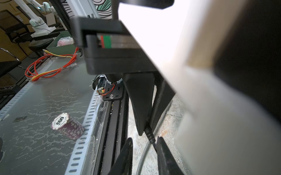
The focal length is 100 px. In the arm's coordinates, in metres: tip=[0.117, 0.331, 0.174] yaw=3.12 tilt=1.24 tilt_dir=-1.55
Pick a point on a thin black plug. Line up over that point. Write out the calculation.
Thin black plug: at (150, 137)
Going straight down, the gripper lands at: (152, 167)
Error right in the picture ≈ 0.006 m (measured in the arm's xy plane; from this camera angle, the point appears left of the landing spot)
Error up in the picture ≈ 0.006 m
Picture right, in the arm's axes = (cos(yaw), sin(yaw)) = (cos(3.12), sin(3.12)) = (-1.000, 0.022)
Picture up, in the arm's axes = (-sin(yaw), cos(yaw)) = (-0.022, -1.000)
Move = error right * picture right + error up * picture up = 0.006 * (-1.000, 0.022) + 0.006 * (-0.022, -1.000) = (-0.006, -0.006) m
New position = tip + move = (0.117, 0.331) + (-0.006, -0.006) = (0.111, 0.325) m
Length of the move = sqrt((-0.006)^2 + (-0.006)^2) = 0.008 m
Already lined up (within 0.02 m)? 0.008 < 0.02, so yes
